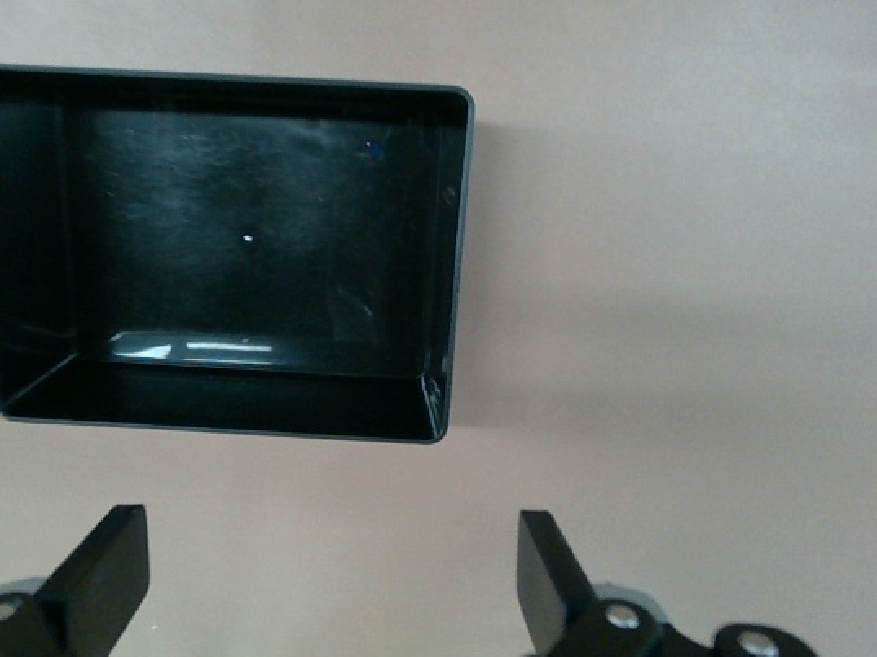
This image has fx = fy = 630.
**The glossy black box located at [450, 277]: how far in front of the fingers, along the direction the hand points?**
280 millimetres.

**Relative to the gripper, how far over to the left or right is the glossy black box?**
62 millimetres right.

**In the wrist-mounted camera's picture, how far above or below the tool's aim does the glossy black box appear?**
40 millimetres up.

